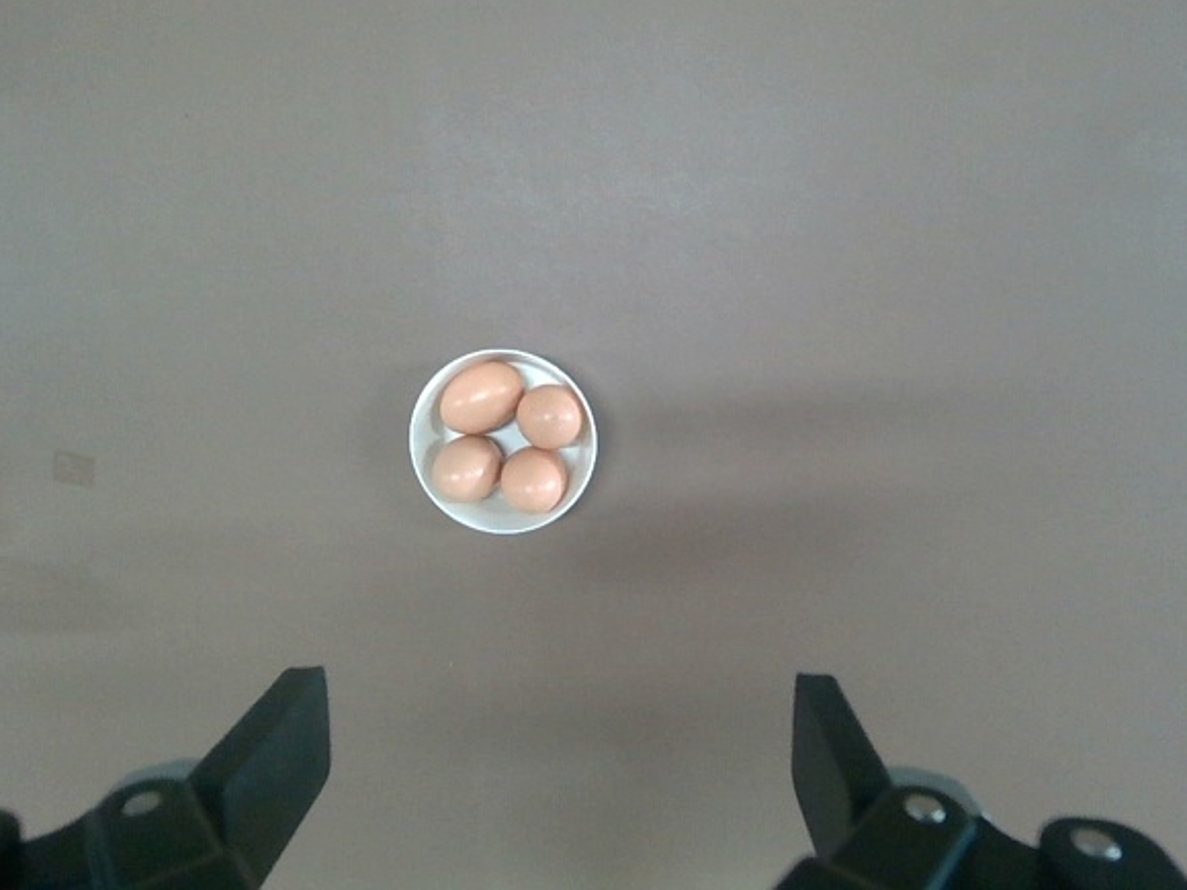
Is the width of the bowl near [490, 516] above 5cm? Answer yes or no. yes
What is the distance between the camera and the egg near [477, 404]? 50.6cm
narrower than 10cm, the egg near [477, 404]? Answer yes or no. yes
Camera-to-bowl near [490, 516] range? 51.5cm
